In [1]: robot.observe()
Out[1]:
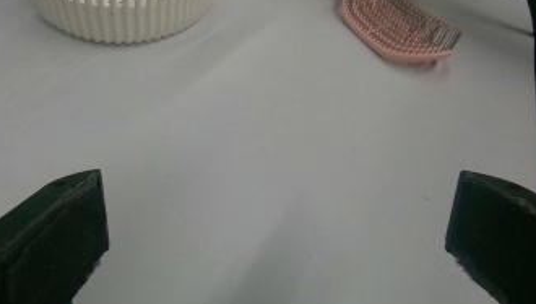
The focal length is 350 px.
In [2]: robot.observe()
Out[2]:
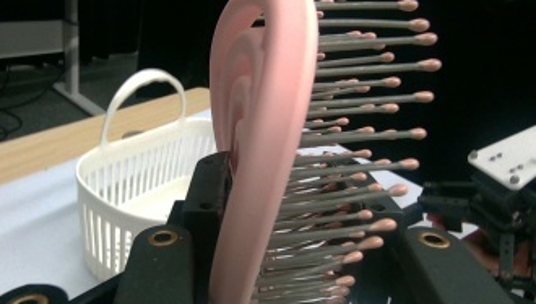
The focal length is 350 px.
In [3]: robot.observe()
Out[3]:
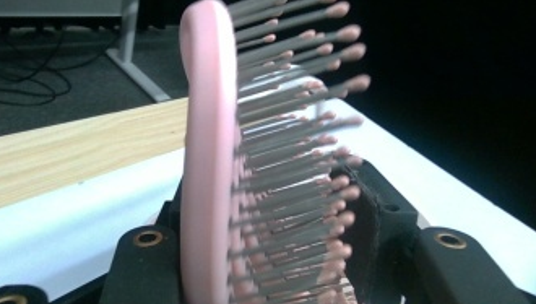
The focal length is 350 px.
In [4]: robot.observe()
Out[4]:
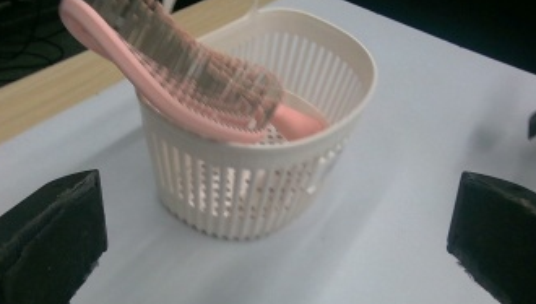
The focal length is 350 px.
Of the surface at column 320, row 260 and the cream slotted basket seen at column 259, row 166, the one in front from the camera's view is the cream slotted basket seen at column 259, row 166.
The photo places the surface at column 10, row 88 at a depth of 35 centimetres.
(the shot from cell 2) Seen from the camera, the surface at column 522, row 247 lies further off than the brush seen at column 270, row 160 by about 28 centimetres.
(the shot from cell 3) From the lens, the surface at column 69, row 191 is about 25 centimetres away.
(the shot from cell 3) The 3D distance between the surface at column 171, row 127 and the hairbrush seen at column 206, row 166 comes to 33 centimetres.
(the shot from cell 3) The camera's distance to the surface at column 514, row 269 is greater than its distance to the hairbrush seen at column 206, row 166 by 30 centimetres.
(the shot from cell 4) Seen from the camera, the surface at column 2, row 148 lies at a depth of 27 centimetres.
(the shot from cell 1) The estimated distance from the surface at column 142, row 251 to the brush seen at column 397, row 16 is 32 centimetres.
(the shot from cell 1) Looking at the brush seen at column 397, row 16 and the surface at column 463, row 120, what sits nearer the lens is the surface at column 463, row 120.
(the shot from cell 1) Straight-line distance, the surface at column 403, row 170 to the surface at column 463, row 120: 9 centimetres.
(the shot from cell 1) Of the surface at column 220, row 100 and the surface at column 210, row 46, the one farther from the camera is the surface at column 210, row 46.
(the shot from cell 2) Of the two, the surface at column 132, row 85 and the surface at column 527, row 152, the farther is the surface at column 527, row 152.
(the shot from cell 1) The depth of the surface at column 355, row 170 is 22 centimetres.
